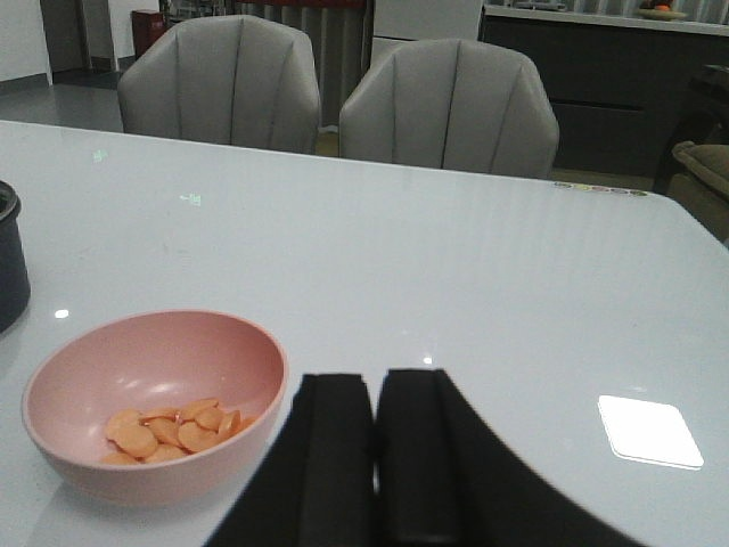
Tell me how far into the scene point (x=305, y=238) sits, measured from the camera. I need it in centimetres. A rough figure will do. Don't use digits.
Sixty-three centimetres
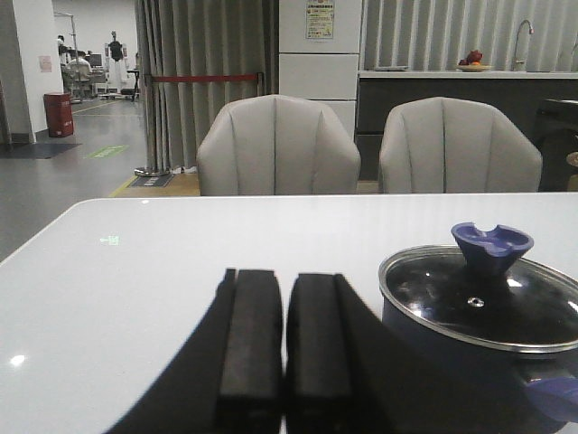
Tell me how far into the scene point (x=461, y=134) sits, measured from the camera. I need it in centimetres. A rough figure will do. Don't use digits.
One hundred thirty-six centimetres
